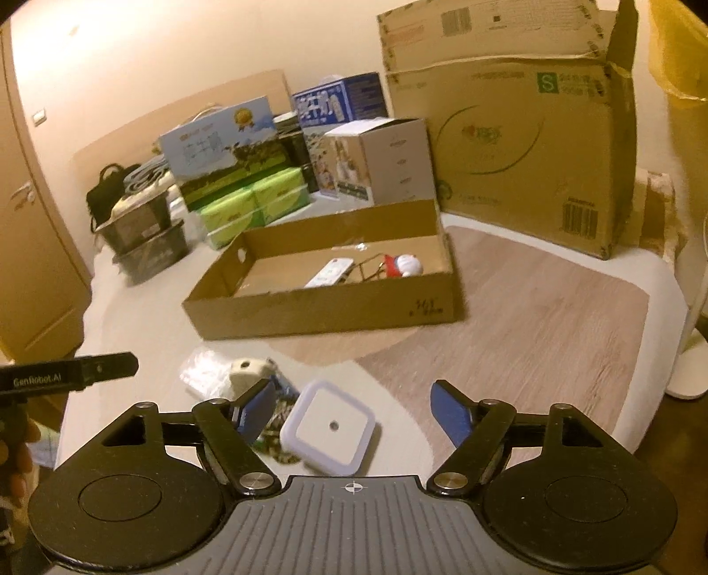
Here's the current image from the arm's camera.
What depth would a depth sensor at the camera report for the square white night light at pixel (331,427)? [centimeters] Close to 24.0 cm.
Depth reading at point (437,434)? [centimeters] The camera is 25.5 cm from point (437,434).
closer to camera: point (305,193) or point (406,331)? Point (406,331) is closest.
Could you estimate how far point (389,50) is from the camera? [centimeters] I'd estimate 45.9 cm.
Work out how far point (599,118) is from the camera's viewpoint. [centimeters] I'd estimate 26.5 cm.
What's the distance from my viewpoint to point (147,447)? [centimeters] Depth: 6.0 cm.
What's the camera's distance to point (123,169)? [centimeters] Its depth is about 130.3 cm.
